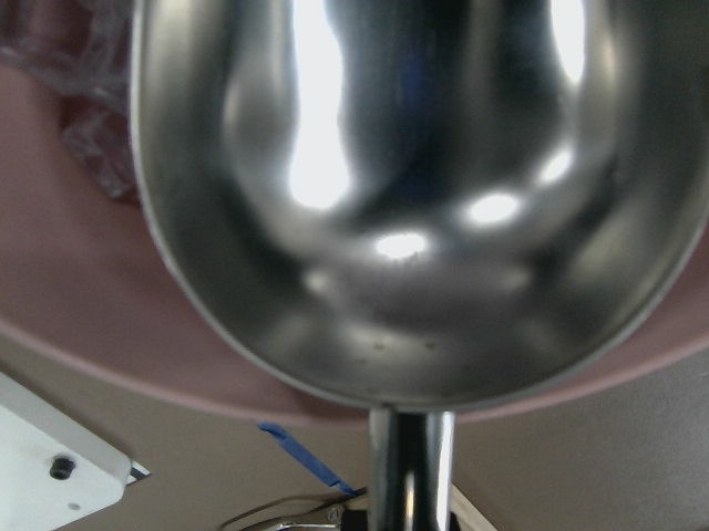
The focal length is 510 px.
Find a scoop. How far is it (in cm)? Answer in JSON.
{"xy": [422, 204], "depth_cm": 11.1}
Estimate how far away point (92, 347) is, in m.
0.10
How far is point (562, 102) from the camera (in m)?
0.10
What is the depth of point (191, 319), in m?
0.12
